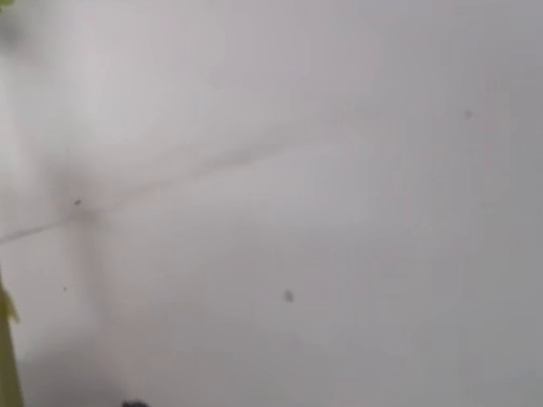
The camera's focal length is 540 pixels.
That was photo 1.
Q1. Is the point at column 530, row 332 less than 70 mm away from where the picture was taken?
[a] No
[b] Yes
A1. [a] No

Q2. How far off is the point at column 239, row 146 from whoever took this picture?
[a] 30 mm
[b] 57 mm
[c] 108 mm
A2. [c] 108 mm

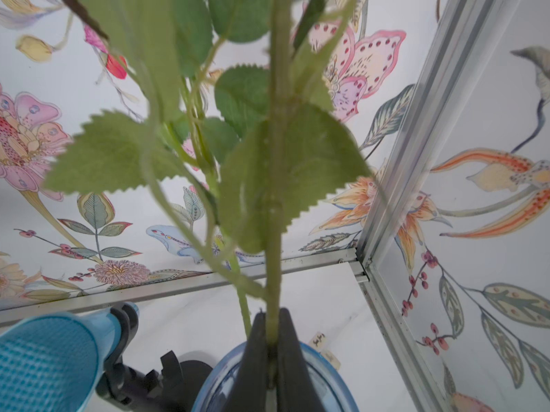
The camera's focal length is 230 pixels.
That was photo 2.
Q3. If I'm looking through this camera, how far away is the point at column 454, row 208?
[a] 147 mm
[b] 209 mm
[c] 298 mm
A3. [c] 298 mm

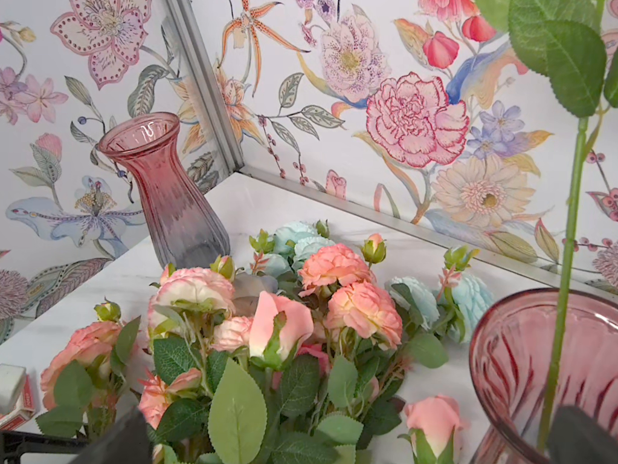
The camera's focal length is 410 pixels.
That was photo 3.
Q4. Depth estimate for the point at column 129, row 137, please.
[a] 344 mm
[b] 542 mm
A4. [b] 542 mm

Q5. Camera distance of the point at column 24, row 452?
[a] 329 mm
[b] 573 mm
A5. [a] 329 mm

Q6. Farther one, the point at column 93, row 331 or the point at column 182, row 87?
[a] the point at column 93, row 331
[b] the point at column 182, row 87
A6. [b] the point at column 182, row 87

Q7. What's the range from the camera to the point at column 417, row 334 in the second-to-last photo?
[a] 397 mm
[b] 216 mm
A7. [a] 397 mm

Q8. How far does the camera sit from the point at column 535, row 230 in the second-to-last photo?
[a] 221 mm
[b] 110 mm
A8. [a] 221 mm

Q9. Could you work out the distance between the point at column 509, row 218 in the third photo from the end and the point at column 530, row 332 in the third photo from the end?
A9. 19 mm.

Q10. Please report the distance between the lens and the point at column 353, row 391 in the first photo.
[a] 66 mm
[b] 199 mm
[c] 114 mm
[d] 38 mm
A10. [c] 114 mm

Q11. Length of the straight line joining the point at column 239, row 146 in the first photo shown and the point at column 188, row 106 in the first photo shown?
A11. 12 mm.

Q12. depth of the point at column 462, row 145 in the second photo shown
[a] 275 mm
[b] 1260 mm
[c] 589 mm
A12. [a] 275 mm

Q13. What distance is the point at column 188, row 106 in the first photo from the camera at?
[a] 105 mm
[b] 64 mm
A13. [a] 105 mm

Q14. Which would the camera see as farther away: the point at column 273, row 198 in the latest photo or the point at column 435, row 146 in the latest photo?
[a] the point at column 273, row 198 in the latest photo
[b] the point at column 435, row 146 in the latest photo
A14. [a] the point at column 273, row 198 in the latest photo

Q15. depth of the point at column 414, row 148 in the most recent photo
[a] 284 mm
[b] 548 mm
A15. [b] 548 mm

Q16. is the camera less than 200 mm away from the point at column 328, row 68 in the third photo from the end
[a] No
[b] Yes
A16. [b] Yes

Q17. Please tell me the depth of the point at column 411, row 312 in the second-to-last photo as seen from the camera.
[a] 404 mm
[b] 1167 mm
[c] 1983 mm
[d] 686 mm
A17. [a] 404 mm

